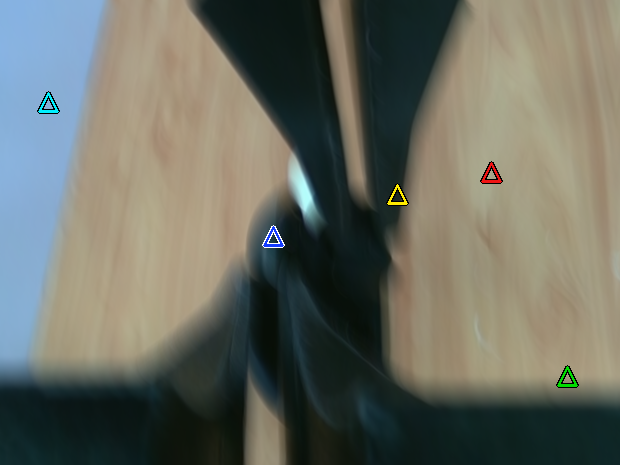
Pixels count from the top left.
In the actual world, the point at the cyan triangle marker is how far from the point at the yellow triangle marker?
Roughly 63.5 cm in a straight line.
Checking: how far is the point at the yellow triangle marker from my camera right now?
The point at the yellow triangle marker sits about 11.5 cm away.
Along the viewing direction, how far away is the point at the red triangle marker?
Approximately 40.9 cm.
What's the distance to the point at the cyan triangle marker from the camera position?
Looks like 62.0 cm.
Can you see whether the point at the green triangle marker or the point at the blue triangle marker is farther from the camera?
It's the point at the green triangle marker.
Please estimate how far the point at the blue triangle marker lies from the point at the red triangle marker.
I'd say 30.6 cm.
